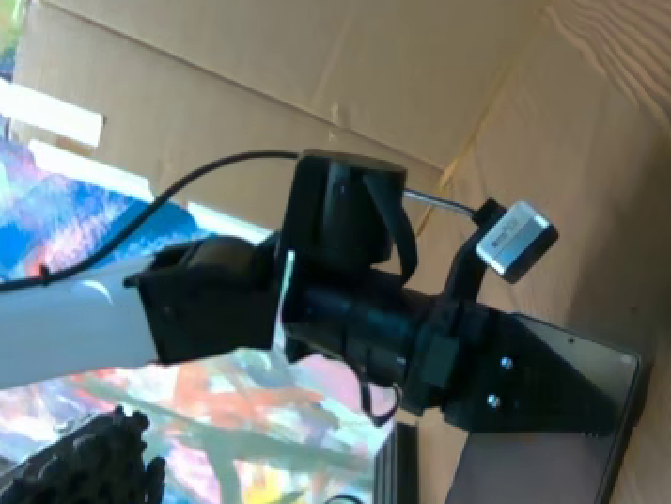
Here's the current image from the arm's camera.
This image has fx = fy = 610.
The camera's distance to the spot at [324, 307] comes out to 0.373 m.
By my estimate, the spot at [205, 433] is 1.237 m from the camera.
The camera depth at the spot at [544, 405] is 0.320 m.
